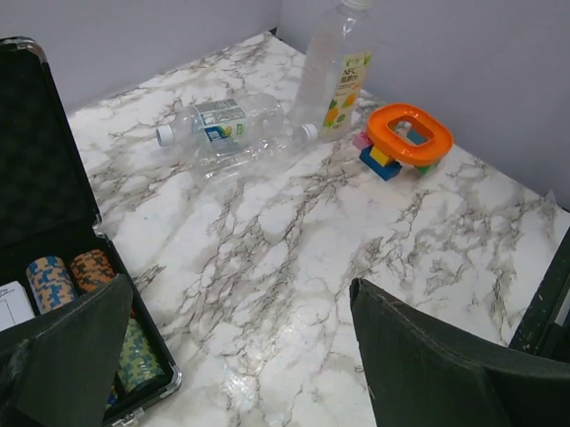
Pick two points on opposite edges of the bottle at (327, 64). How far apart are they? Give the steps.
Actual size ≈ 9.2 cm
Edge pixels: (306, 58), (364, 76)
Size in the image = √((364 − 306)² + (76 − 58)²) = 61 px
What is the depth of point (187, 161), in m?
0.60
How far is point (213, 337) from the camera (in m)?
0.44
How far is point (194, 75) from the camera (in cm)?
73.2
